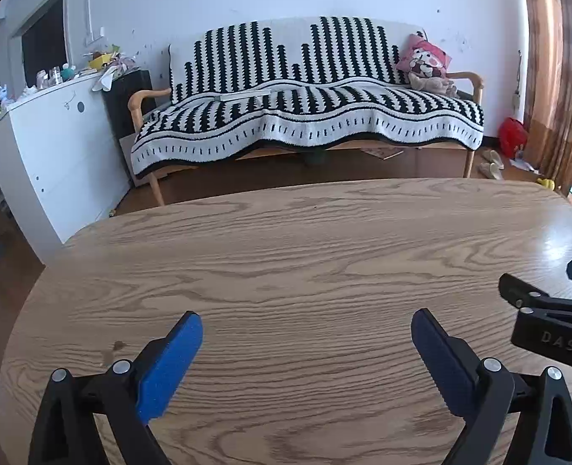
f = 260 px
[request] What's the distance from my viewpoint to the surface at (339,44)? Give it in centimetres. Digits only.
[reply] 119.0
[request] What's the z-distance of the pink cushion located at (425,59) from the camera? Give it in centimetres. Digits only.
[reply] 107.2
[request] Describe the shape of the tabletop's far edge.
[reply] The far edge of the tabletop is gently curved, with rounded corners.
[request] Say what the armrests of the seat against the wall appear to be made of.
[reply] Light-coloured wood.
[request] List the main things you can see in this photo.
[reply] I can see a table, a bench with a striped black-and-white cover, a pink cushion, a soft toy, a white cabinet with clutter on top, a curtain, a red item on the floor, shoes and black robot gripper parts.
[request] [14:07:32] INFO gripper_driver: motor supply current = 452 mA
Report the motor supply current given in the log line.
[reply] 452 mA
